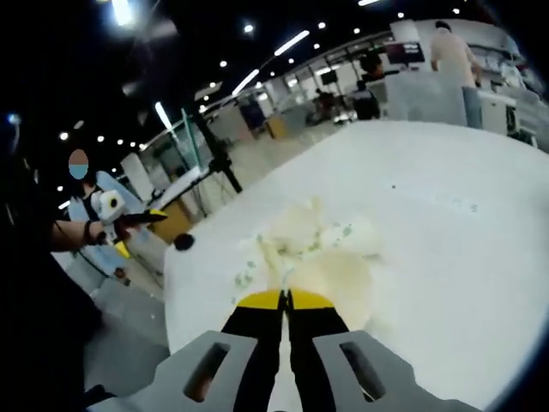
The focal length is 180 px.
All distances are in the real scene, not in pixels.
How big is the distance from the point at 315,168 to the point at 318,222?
37.4cm

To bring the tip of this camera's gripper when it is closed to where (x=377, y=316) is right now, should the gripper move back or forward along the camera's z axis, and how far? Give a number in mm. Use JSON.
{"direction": "forward", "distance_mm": 49}

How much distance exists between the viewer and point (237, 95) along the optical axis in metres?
4.95

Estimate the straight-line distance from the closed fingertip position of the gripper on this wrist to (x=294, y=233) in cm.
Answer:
13.3

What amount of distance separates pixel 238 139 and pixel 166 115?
8.340 feet

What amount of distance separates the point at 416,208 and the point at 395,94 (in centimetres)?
78.7

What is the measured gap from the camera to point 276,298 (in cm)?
9.7

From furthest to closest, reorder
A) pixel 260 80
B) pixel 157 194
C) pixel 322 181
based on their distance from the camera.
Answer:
pixel 260 80 > pixel 157 194 > pixel 322 181

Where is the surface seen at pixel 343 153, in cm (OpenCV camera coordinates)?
(22.1, -20.4, 62.5)

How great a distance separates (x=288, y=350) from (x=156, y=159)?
6623mm

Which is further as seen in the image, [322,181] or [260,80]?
[260,80]

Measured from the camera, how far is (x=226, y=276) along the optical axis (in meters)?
0.35

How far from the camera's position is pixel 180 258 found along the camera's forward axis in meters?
0.48

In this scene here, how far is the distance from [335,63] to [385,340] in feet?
19.89

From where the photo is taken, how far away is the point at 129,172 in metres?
4.42

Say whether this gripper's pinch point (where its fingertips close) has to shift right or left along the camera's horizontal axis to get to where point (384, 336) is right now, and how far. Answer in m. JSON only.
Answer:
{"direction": "right", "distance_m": 0.108}

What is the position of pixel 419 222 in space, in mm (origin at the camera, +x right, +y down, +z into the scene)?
(238, 25, 256)

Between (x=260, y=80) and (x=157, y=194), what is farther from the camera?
(x=260, y=80)

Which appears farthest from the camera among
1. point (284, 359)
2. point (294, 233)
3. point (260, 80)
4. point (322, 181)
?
point (260, 80)

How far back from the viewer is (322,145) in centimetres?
79.7

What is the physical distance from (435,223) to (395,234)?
8.3cm

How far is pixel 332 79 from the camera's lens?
11.559 ft

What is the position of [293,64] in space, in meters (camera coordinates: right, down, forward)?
(0.323, -4.638, 4.516)

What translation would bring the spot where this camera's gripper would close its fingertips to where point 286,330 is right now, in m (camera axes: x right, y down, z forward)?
(-0.008, 0.113, 0.082)

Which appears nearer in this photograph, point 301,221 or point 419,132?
point 301,221

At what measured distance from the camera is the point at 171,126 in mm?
4702

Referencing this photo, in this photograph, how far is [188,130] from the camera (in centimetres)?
49.8
